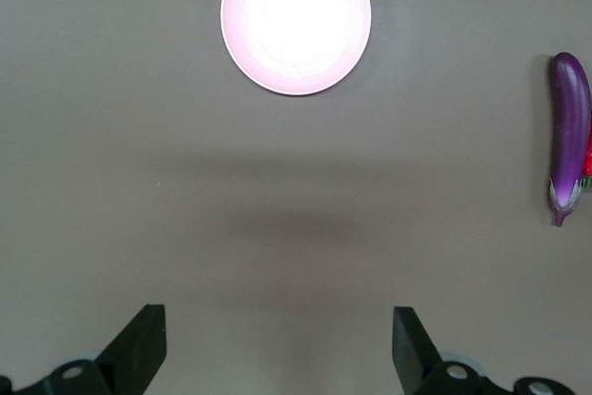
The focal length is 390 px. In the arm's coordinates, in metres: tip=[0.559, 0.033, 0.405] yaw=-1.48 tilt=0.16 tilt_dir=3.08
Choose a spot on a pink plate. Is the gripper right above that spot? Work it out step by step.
Pink plate: at (296, 4)
Where the gripper would land: (304, 143)
Gap right in the image ≈ -0.008 m
Gap up in the image ≈ 0.188 m
Image right, in the arm's axes = (cos(yaw), sin(yaw)) = (cos(-1.48), sin(-1.48)) = (0.091, -0.996)
Image up, in the arm's axes = (-sin(yaw), cos(yaw)) = (0.996, 0.091)
Move = gap right × image right + gap up × image up = -0.008 × (0.091, -0.996) + 0.188 × (0.996, 0.091) = (0.187, 0.025) m
Target = tip + move = (0.559, 0.033) + (0.187, 0.025) = (0.746, 0.058) m
Length of the move = √(0.187² + 0.025²) = 0.189 m
Lined up (within 0.02 m)? 0.189 ≥ 0.02, so no
